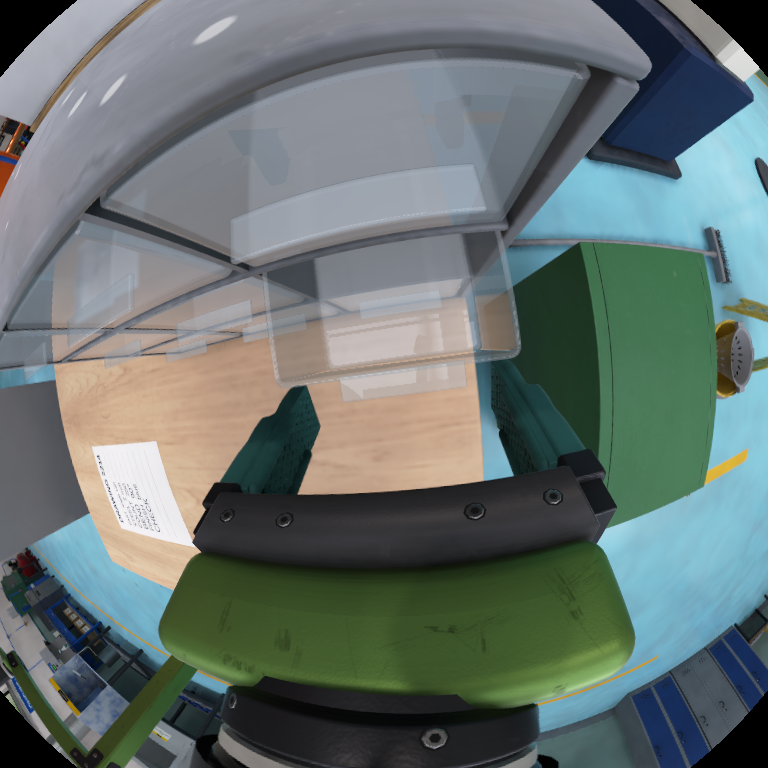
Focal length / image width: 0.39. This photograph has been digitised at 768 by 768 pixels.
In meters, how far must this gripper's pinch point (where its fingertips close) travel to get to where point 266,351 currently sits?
0.249

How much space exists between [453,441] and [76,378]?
2.644 feet

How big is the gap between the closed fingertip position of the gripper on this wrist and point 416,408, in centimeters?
17.9

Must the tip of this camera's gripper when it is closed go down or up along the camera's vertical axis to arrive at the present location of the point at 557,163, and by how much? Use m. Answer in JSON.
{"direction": "up", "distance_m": 0.070}

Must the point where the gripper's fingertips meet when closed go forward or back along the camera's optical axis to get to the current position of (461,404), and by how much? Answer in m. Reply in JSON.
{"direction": "forward", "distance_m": 0.169}

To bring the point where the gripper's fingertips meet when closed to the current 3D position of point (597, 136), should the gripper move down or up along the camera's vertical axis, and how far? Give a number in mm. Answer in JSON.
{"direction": "up", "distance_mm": 68}

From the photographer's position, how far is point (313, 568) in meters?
0.051

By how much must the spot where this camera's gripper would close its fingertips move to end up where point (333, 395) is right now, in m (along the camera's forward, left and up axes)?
(0.187, 0.067, -0.007)

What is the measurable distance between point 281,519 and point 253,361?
325 millimetres

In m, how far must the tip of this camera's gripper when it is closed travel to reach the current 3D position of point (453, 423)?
0.190

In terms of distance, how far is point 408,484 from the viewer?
34.1 centimetres

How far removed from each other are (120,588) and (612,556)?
12.606 feet

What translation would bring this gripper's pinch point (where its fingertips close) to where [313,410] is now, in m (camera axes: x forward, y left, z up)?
(0.004, 0.047, -0.008)

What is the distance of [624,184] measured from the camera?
2.396 feet

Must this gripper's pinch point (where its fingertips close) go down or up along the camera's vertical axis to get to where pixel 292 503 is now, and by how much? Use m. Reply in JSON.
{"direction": "down", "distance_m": 0.023}

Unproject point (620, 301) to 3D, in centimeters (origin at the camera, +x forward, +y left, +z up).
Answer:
(27.9, -29.7, 10.4)

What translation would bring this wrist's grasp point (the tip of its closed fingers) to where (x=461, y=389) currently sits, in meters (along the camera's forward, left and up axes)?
(0.167, -0.077, 0.000)

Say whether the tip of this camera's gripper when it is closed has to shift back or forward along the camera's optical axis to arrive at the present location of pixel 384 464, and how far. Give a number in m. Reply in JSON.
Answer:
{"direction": "forward", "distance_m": 0.189}

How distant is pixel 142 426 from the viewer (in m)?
0.395

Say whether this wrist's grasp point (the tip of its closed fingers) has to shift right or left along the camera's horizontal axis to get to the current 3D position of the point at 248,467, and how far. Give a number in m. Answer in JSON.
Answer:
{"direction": "left", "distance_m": 0.057}
